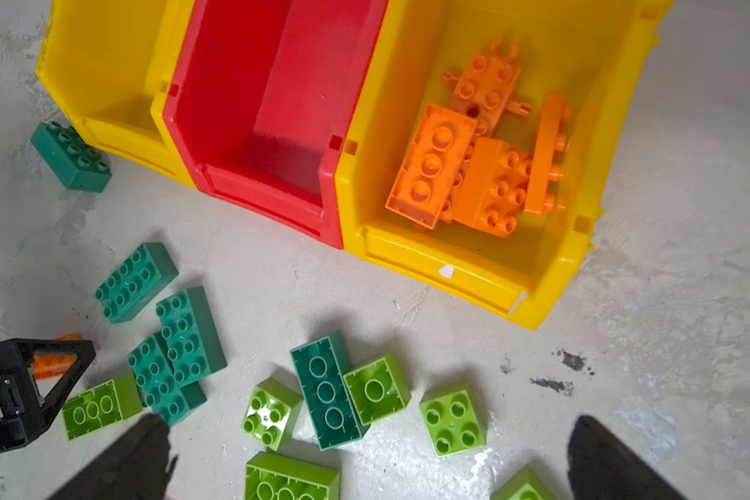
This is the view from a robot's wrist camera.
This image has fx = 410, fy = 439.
If a laser pointer held at the teal brick at <78, 164> put its dot on the orange brick at <437, 149>, in which direction across the image was it shining, right or left?
Options: right | left
right
Suppose the teal brick at <78, 164> gets carried past the orange brick at <437, 149> to its far side. Would it go right or left across the image?
Options: left | right
right
